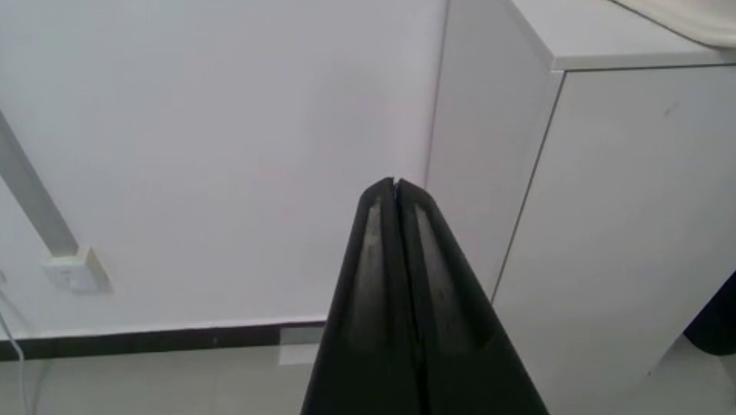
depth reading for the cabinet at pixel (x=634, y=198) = 39 cm.
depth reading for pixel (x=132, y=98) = 59 cm.
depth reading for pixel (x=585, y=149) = 35 cm.
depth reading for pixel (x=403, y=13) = 56 cm.
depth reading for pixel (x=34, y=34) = 54 cm.
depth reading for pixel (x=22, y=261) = 76 cm.
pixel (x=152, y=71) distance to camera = 57 cm.
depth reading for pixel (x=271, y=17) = 55 cm.
